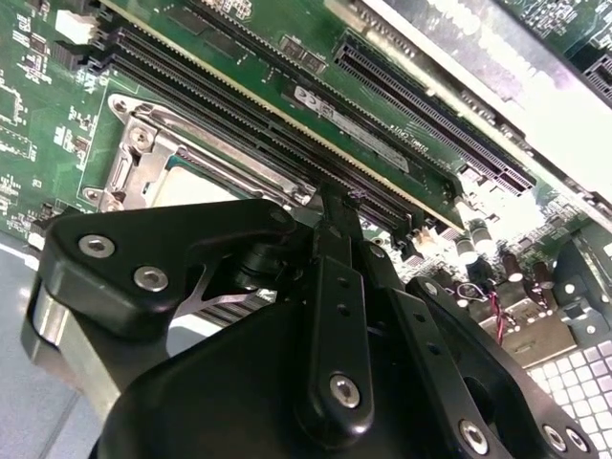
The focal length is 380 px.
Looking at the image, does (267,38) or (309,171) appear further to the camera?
(309,171)

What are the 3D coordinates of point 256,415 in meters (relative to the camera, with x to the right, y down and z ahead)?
(-0.008, 0.030, 0.060)

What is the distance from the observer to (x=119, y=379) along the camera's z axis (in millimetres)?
63

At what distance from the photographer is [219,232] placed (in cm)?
9.3

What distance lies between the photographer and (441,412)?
6.6 cm

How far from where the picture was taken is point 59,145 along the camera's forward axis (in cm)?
16.6

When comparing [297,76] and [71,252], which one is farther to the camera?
[297,76]

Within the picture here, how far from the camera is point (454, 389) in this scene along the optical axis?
7.4cm

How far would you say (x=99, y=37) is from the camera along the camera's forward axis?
0.12 metres

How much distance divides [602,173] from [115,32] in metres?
0.14

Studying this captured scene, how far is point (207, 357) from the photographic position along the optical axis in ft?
0.21

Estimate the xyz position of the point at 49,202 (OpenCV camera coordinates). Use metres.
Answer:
(-0.129, -0.013, 0.189)

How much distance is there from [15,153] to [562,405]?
0.26 meters

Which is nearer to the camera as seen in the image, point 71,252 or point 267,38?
point 71,252

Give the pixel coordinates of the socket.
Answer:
(144, 158)

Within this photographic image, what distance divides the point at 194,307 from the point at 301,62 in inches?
3.50

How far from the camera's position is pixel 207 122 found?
0.485 feet

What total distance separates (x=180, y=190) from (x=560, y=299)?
182mm
